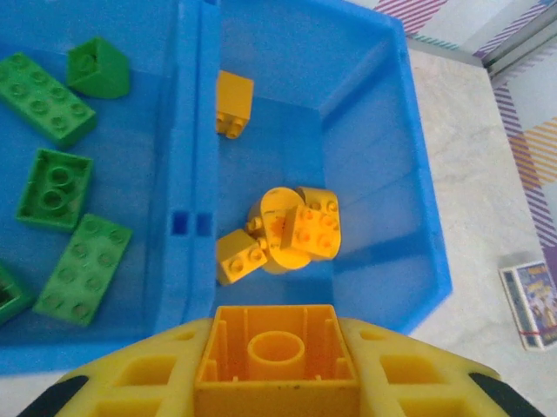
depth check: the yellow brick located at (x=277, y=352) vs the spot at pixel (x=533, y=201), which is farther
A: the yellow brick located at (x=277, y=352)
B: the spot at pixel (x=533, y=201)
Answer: B
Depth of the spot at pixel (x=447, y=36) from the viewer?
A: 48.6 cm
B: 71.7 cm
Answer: A
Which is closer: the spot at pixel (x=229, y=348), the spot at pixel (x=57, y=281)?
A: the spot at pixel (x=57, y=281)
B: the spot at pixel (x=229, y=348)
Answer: B
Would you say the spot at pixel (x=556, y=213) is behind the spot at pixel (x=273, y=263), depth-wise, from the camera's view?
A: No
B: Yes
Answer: B
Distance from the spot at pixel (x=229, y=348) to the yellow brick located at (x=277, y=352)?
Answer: 1.3 cm.
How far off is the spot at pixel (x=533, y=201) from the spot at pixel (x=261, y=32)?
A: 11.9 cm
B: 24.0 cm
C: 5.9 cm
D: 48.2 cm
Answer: D
